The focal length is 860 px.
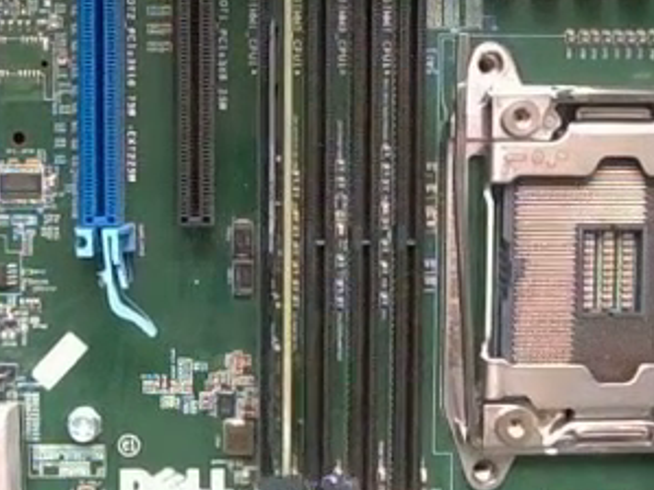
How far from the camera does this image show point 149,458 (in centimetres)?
19.8

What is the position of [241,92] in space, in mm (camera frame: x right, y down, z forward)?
(-20, -35, 194)

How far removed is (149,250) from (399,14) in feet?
0.254

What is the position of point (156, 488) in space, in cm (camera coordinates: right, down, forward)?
(-4.0, 5.7, 19.9)

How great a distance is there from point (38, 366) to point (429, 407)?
0.091 metres

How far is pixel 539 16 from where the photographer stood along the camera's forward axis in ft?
0.659

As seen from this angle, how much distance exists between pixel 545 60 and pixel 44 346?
133 millimetres

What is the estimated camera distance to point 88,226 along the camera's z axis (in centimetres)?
18.2

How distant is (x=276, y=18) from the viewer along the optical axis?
0.191 metres

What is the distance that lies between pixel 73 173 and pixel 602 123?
12.1 cm

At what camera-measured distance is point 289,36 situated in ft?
0.620

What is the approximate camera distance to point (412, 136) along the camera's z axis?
0.197 metres

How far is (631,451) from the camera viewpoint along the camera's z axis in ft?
0.678

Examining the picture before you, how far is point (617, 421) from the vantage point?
0.205 metres

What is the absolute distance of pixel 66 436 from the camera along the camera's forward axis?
196mm

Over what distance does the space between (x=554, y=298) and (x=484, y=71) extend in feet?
0.179

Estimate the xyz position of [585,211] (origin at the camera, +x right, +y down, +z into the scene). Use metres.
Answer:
(0.059, -0.008, 0.202)

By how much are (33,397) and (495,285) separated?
109 mm
